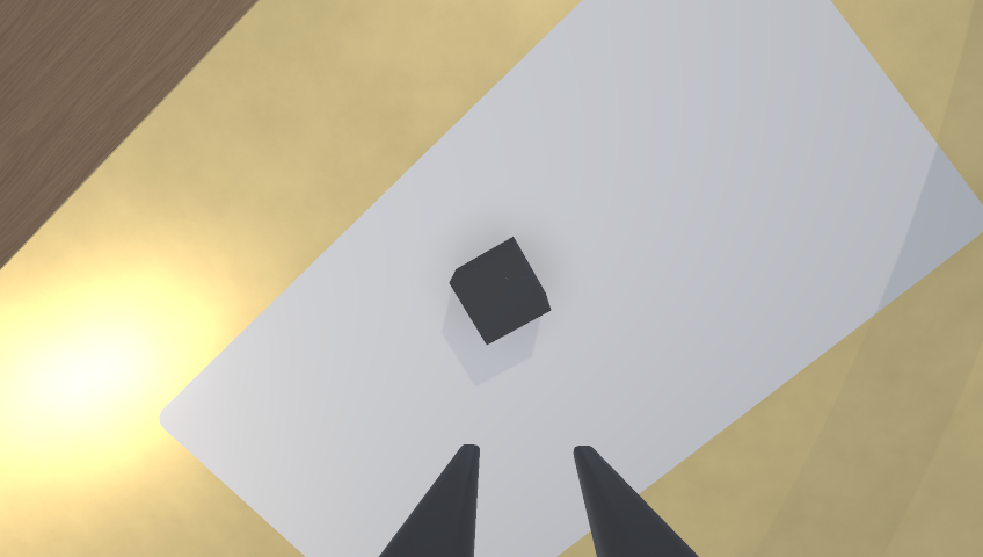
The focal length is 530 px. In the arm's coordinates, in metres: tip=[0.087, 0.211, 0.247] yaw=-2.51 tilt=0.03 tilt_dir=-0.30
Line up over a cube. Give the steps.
Cube: pixel (500, 291)
Spot straight below the gripper: (515, 301)
Offset right in the image ≈ -0.011 m
Offset up in the image ≈ 0.007 m
Image right, in the arm's axes = (cos(yaw), sin(yaw)) = (cos(-2.51), sin(-2.51)) = (-0.807, -0.590)
Image up, in the arm's axes = (-sin(yaw), cos(yaw)) = (0.590, -0.807)
Move = offset right × image right + offset up × image up = -0.011 × (-0.807, -0.590) + 0.007 × (0.590, -0.807) = (0.013, 0.001) m
Target = tip + move = (0.087, 0.211) + (0.013, 0.001) = (0.100, 0.212) m
Distance to move = √(0.013² + 0.001²) = 0.013 m
Already lined up (within 0.02 m)? 0.013 < 0.02, so yes
